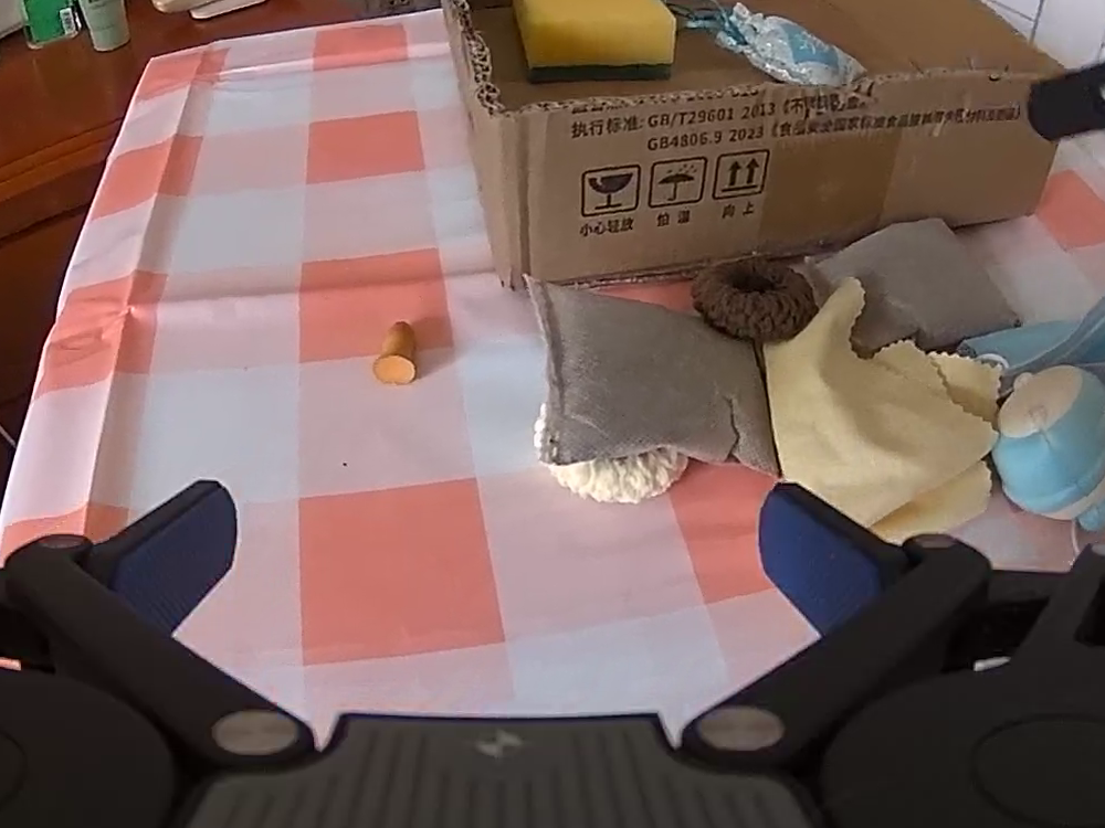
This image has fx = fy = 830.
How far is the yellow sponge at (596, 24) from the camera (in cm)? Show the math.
Real span ≈ 7.4 cm
Endpoints: (517, 24), (676, 24)
Span in pixels = 676 - 517 = 159 px
Distance = focal length * real span / span in pixels = 830 * 7.4 / 159 = 38.6 cm
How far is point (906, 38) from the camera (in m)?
0.397
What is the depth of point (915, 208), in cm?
30.1
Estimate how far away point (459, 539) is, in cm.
22.8
